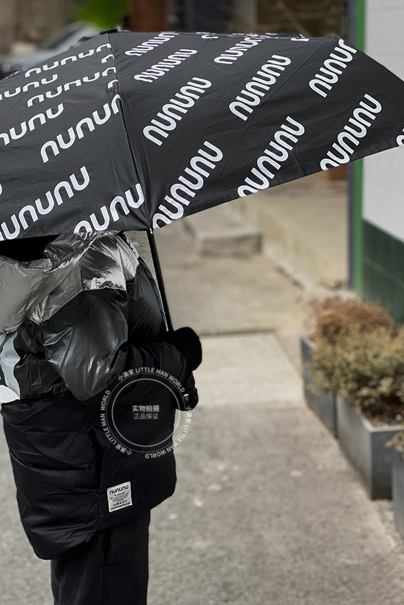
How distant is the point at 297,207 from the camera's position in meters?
8.27

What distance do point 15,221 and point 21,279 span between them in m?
0.22

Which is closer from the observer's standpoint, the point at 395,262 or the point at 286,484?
the point at 286,484

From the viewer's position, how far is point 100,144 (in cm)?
171

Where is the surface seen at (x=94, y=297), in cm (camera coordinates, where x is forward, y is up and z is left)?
(192, 1, 24)

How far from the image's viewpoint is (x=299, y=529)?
10.9 feet

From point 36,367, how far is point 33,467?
25cm

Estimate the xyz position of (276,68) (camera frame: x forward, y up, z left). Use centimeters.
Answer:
(191, 52, -16)

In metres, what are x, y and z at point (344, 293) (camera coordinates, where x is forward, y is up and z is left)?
(5.27, 0.05, -0.87)

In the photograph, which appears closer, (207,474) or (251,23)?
(207,474)

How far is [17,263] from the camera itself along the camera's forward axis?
72.8 inches

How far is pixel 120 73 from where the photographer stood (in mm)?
1864

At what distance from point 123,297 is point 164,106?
46 centimetres

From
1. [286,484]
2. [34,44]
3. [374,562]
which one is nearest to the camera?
[374,562]

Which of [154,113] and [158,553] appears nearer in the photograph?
[154,113]

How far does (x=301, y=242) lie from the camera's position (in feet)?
22.2

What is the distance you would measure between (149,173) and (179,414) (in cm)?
175

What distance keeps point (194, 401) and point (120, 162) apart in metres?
0.73

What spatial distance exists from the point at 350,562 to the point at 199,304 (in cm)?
354

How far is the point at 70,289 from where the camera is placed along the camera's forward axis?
1.90 metres

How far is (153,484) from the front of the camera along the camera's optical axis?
82.7 inches

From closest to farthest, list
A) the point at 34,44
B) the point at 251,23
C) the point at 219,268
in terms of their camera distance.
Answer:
1. the point at 219,268
2. the point at 251,23
3. the point at 34,44

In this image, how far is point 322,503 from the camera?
3498 mm
